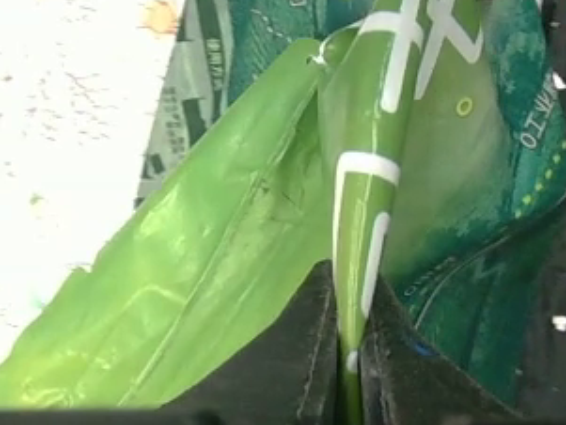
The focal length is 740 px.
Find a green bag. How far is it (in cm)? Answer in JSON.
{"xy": [345, 141], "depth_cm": 11.1}
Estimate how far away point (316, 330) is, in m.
0.107
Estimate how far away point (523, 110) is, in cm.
17.0
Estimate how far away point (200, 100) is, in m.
0.213
